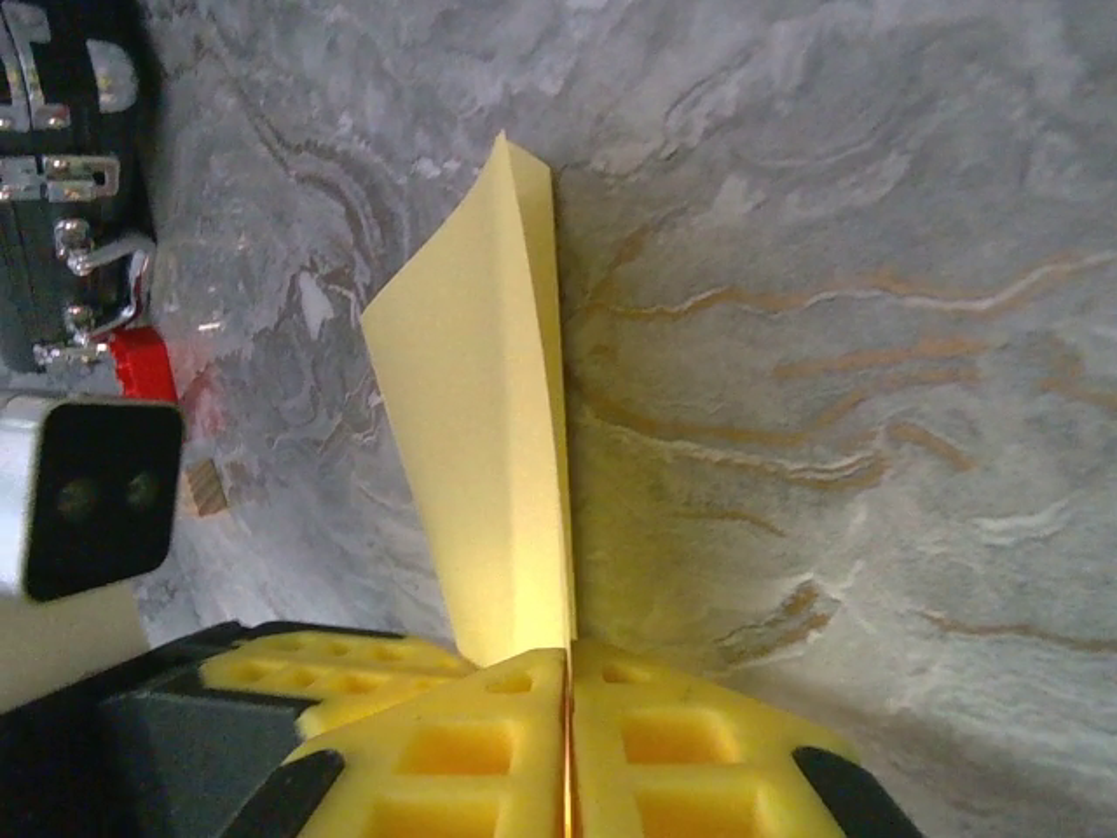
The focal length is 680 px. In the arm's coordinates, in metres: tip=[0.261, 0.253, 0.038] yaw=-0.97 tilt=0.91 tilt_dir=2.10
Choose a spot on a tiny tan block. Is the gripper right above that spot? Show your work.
Tiny tan block: at (206, 489)
Spot straight below the gripper: (679, 613)
Error right in the picture ≈ -0.311 m
Error up in the picture ≈ -0.098 m, ignoring height (the point only appears above the landing spot because of the viewpoint)
Picture right, in the arm's axes = (cos(yaw), sin(yaw)) = (cos(-0.97), sin(-0.97)) = (0.565, -0.825)
Picture up, in the arm's axes = (-sin(yaw), cos(yaw)) = (0.825, 0.565)
Move = error right * picture right + error up * picture up = -0.311 * (0.565, -0.825) + (-0.098) * (0.825, 0.565) = (-0.257, 0.201) m
Target = tip + move = (0.261, 0.253) + (-0.257, 0.201) = (0.004, 0.454) m
Distance to move = sqrt((-0.257)^2 + 0.201^2) = 0.326 m
Lined up (within 0.02 m)? 0.326 >= 0.02, so no
